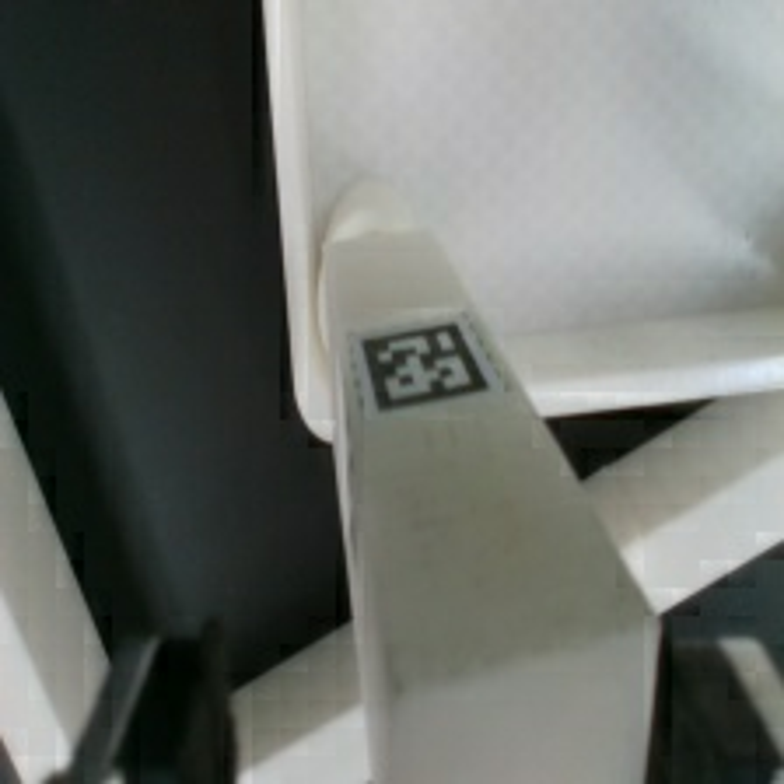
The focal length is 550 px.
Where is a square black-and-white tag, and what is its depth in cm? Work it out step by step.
Position in the image: (432, 362)
Edges: (363, 375), (483, 352)
Apparent size = sqrt((483 - 363)**2 + (375 - 352)**2) = 122 px
Physical size ~ 2.3 cm
Distance from the camera = focal length * physical size / apparent size = 550 * 2.3 / 122 = 10.4 cm
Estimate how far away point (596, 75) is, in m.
0.18
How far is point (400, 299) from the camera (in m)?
0.12
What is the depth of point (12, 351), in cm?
19.3
